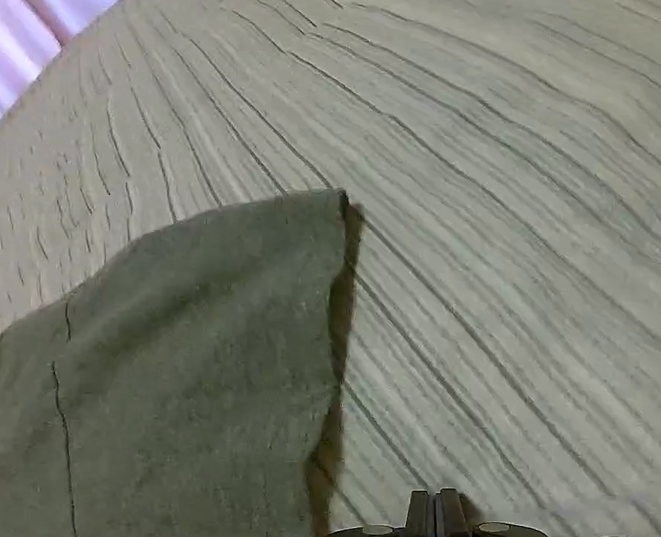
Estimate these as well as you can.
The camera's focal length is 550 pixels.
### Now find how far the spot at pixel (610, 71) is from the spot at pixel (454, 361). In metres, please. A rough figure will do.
0.12 metres

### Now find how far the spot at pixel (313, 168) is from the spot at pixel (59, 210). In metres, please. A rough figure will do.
0.24 metres

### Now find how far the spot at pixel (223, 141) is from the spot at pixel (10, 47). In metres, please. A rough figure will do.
1.31 metres

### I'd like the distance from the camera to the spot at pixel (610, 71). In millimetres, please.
172 millimetres

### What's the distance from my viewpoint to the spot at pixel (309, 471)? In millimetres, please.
139 millimetres

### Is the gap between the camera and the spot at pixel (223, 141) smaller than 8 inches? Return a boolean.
False

